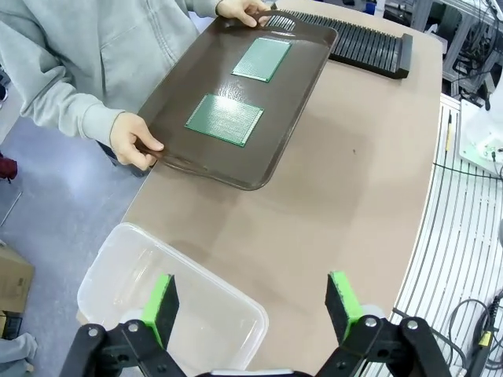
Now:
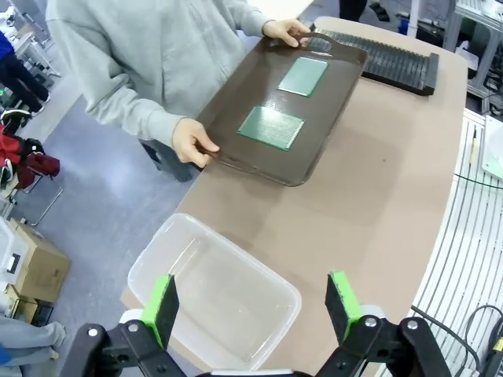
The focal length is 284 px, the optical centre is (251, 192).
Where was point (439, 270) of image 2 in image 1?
[418, 267]
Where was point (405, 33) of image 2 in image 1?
[373, 15]
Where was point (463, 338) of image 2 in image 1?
[446, 335]
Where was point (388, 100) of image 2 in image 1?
[357, 84]
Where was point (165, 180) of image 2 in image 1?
[122, 176]
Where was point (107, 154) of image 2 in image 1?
[63, 152]
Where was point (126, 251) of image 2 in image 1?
[87, 254]
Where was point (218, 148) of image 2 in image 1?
[162, 146]
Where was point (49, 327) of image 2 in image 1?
[21, 339]
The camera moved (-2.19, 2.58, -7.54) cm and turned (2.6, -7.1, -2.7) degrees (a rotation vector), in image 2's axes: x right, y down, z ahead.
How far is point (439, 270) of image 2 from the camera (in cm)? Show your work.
In image 1: (418, 267)
Lens distortion: too large to triangulate
Depth by eye ≈ 61.0 cm
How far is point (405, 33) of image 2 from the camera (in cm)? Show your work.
In image 1: (373, 15)
Lens distortion: too large to triangulate
Depth by eye ≈ 189.2 cm
